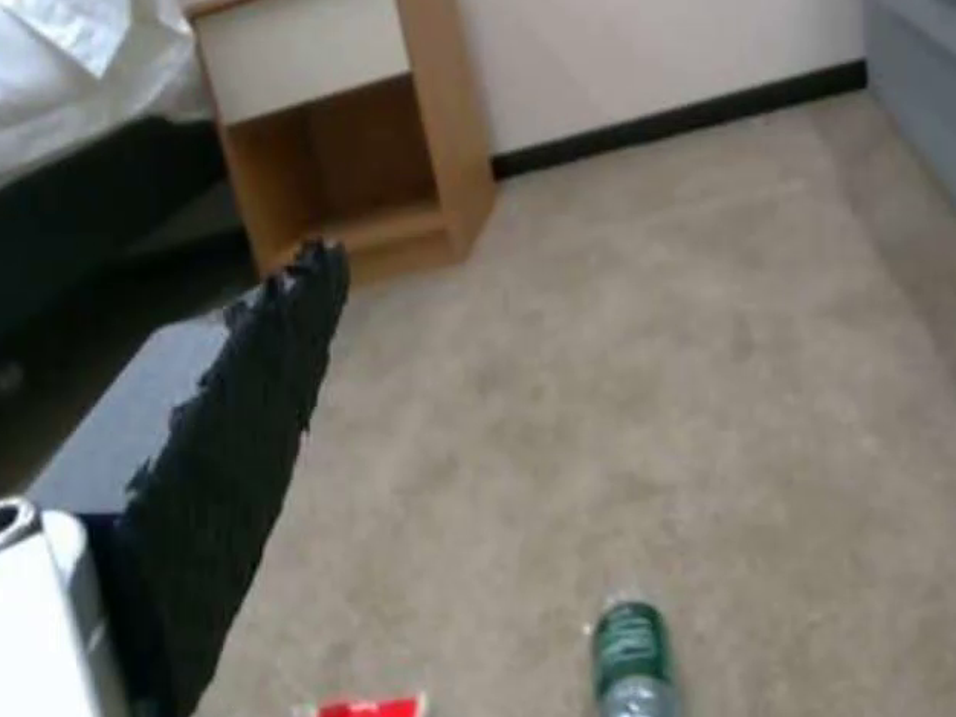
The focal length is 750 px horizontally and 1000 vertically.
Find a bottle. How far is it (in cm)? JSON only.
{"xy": [636, 676], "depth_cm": 49.1}
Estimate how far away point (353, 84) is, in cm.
128.9
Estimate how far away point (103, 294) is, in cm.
179.5
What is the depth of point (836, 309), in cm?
91.0
